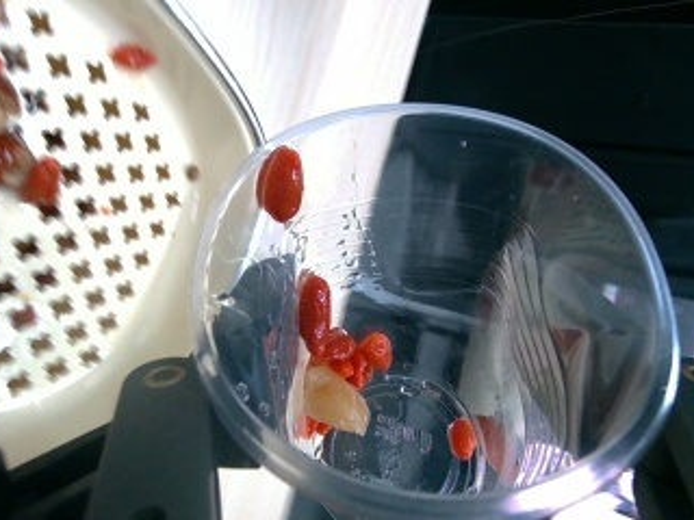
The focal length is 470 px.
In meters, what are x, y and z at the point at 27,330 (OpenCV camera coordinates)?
(-0.097, 0.021, 0.145)

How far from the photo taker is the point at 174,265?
0.615 ft

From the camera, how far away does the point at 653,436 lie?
0.203 ft

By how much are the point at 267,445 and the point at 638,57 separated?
1748mm

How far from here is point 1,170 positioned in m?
0.129

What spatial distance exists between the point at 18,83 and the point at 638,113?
1691 millimetres

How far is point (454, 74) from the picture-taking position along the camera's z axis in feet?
5.642

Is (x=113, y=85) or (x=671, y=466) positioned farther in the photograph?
(x=113, y=85)

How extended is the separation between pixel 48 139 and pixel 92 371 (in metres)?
0.079

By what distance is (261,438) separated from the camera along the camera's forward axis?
0.213 feet

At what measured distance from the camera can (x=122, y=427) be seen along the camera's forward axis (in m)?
0.061

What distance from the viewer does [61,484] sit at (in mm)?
64

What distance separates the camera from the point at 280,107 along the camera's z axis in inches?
14.95

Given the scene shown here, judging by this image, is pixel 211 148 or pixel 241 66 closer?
pixel 211 148

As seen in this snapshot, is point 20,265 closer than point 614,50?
Yes

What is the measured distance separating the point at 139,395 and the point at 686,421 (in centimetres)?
7.4

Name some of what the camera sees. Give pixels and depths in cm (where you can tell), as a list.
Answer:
- strainer (66, 241): 15.0 cm
- clear plastic cup (445, 304)

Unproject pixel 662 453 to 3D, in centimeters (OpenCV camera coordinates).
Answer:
(4.4, 2.7, 6.3)
